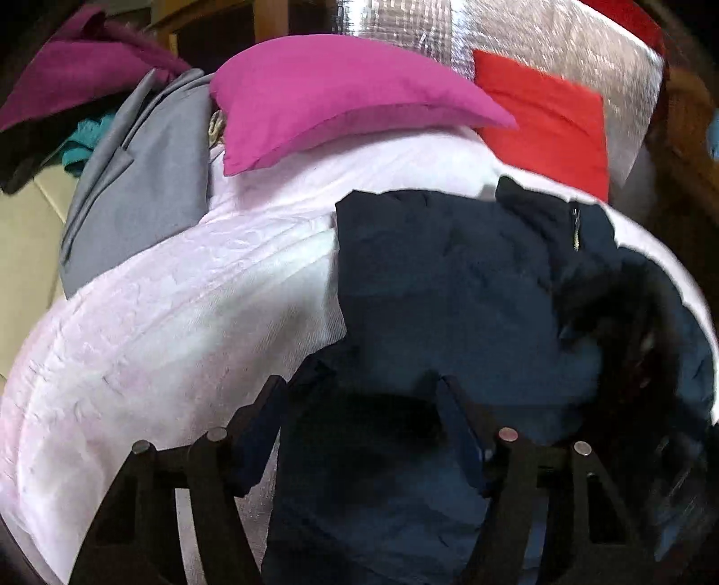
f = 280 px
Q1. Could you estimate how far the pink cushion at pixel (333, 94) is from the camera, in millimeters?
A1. 219 mm

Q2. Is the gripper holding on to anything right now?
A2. It doesn't appear to be gripping anything; its open fingers are over the dark clothing.

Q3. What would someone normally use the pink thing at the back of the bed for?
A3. Resting or propping up the head

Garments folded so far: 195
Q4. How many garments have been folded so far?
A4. 195 garments

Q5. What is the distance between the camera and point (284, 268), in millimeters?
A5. 232 mm

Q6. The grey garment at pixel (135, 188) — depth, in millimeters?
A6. 263 mm

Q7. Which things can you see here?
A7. Dark jacket, pale bedspread, pink and red cushions, grey cloth, shiny silver sheet

